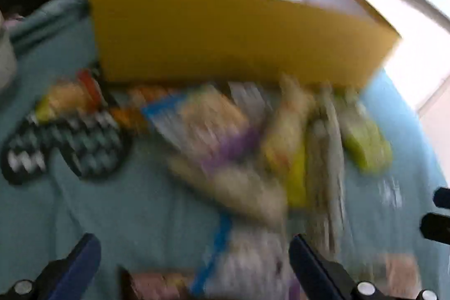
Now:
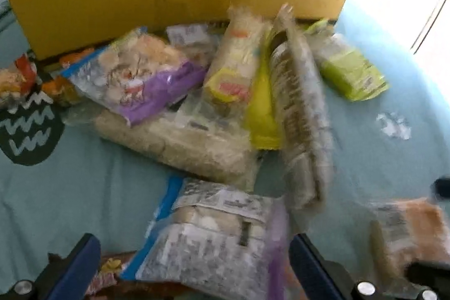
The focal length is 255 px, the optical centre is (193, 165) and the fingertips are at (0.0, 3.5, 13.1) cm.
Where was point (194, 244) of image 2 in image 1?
[245, 272]
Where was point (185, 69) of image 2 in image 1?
[248, 133]
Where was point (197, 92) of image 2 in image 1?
[253, 151]
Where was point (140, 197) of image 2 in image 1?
[198, 230]
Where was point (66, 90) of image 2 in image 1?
[137, 123]
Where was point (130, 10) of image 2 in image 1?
[201, 59]
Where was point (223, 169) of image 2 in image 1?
[266, 218]
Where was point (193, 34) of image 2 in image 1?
[252, 97]
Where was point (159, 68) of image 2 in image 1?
[228, 128]
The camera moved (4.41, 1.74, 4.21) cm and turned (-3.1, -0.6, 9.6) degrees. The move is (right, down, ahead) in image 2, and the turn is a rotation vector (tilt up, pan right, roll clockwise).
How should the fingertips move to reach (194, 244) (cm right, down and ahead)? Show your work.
Match in image 1: (245, 272)
Lens distortion: too large to triangulate
Depth by eye: about 10.9 cm
Right of the camera = (x - centre x) * depth / focal length = (194 - 193) * 10.9 / 255 = 0.0 cm
Down from the camera = (y - centre y) * depth / focal length = (244 - 165) * 10.9 / 255 = 3.4 cm
From the fingertips = (right, down, depth) - fingertips = (0.0, 3.4, 10.9) - (0.0, 3.5, 13.1) = (0.0, -0.1, -2.2) cm
Between the fingers? yes
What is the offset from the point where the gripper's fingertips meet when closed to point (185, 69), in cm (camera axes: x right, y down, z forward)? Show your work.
Match in image 1: (248, 133)
Lens distortion: small
Without the rotation = (248, 133) rotated by (3.1, 0.6, -9.6) degrees = (244, 110)
Parallax in x = 244 - 185 = 59 px
Pixels from centre = 244 - 193 = 51 px
Depth = (focal length * move right - pixels from centre * move ahead) / parallax = (255 * 4.41 - 51 * 4.21) / 59 = (1124.55 - 214.71) / 59 = 909.84 / 59 = 15.4 cm
Right of the camera: about -0.5 cm
Down from the camera: about -6.1 cm
From the fingertips = (right, down, depth) - fingertips = (-0.5, -6.1, 15.4) - (0.0, 3.5, 13.1) = (-0.5, -9.6, 2.3) cm
Between the fingers? no
